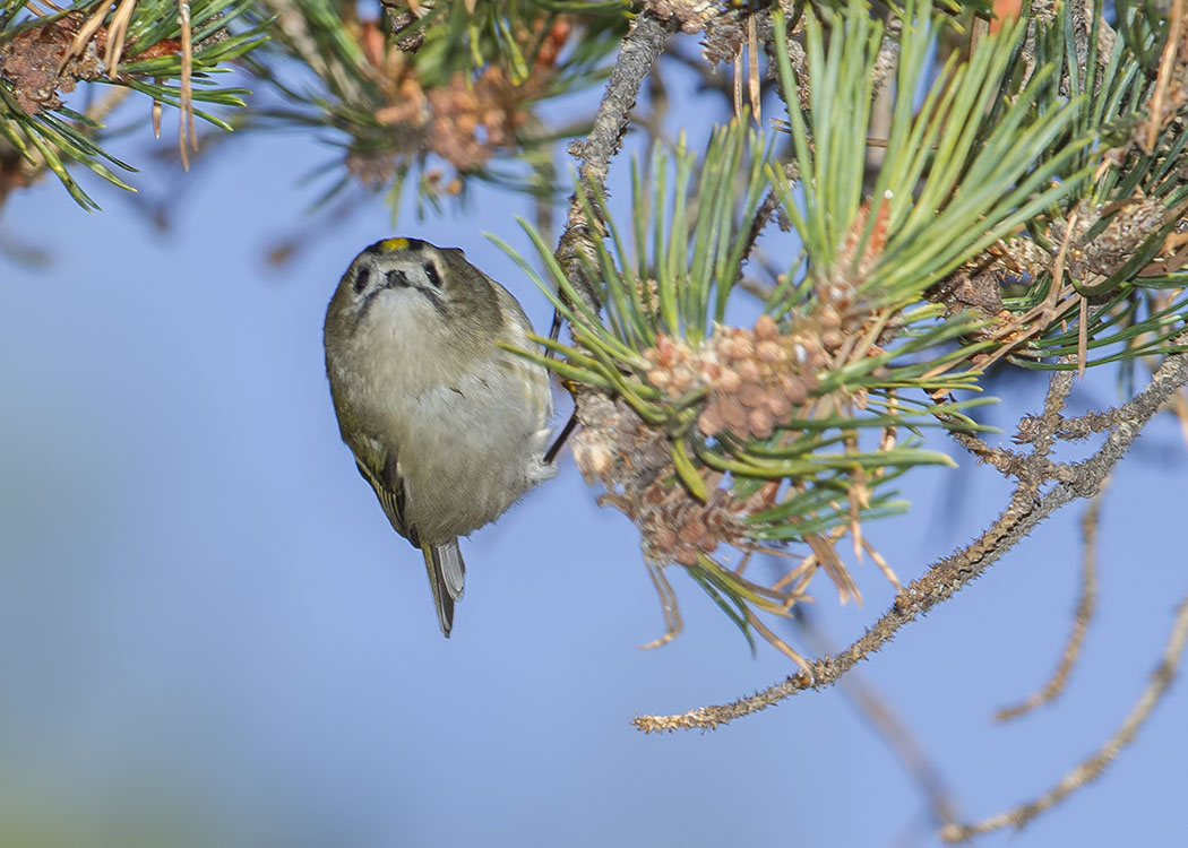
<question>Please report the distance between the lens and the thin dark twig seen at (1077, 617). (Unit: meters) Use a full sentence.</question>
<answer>Relative to the camera, the thin dark twig seen at (1077, 617) sits at a depth of 0.419 m.</answer>
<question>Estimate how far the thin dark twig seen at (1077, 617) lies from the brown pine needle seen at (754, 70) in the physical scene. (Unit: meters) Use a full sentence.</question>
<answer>The distance from the brown pine needle seen at (754, 70) to the thin dark twig seen at (1077, 617) is 0.143 m.</answer>
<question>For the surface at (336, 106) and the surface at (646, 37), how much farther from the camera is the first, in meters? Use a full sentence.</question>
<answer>Along the optical axis, the surface at (336, 106) is offset behind the surface at (646, 37) by 0.078 m.</answer>
